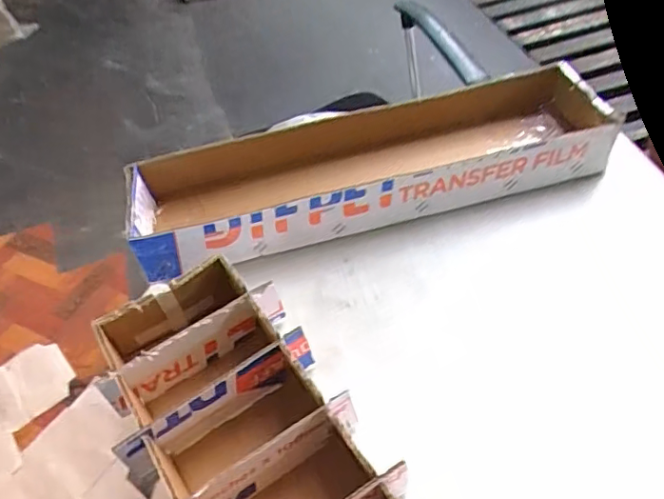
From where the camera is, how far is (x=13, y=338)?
5.811 feet

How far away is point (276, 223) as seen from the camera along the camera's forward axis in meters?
0.671

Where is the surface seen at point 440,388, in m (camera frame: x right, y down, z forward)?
(0.117, 0.149, 0.593)

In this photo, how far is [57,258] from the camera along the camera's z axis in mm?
2071

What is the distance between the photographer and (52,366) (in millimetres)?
1558

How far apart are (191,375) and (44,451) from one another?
1.095 meters

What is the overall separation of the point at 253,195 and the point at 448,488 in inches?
19.30

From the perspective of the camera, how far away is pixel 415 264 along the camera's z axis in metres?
0.680

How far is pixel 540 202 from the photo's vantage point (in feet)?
2.410

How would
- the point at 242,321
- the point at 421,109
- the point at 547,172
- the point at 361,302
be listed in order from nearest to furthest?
the point at 242,321
the point at 361,302
the point at 547,172
the point at 421,109

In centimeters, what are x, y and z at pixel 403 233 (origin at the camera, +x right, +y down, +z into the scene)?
(9.2, -2.0, 70.9)

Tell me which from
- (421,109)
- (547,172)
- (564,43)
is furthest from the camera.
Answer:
(564,43)

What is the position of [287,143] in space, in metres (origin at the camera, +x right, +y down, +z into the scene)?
(-0.062, -0.150, 0.777)

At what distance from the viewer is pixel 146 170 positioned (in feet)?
2.462

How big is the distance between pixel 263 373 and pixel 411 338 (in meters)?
0.178

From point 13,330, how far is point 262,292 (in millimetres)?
1554

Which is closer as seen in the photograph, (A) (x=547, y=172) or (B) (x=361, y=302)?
(B) (x=361, y=302)

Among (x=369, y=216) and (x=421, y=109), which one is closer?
(x=369, y=216)

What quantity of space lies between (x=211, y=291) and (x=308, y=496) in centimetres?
24.3

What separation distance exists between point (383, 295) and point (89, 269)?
4.916 feet

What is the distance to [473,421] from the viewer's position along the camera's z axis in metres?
0.569

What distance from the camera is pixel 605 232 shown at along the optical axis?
72.6 centimetres

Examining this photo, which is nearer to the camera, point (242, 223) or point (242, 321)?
point (242, 321)
